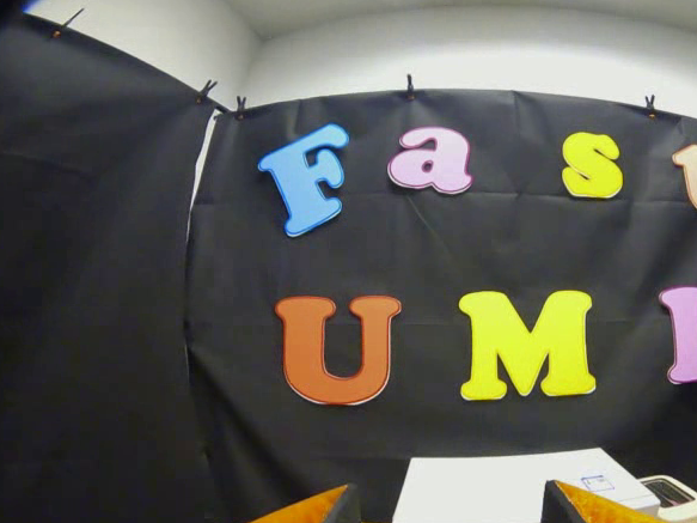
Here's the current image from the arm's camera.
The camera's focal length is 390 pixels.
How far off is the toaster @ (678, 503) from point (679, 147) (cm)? 113.5 cm.
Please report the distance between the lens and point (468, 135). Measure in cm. 95.9 cm.
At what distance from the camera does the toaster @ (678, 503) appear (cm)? 32.6 cm.
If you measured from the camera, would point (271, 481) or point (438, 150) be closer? Point (271, 481).
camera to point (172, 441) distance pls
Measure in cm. 76.1 cm.
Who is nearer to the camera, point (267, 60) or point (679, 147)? Point (679, 147).
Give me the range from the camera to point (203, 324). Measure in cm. 90.8 cm.
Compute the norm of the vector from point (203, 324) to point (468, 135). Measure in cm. 87.5 cm.
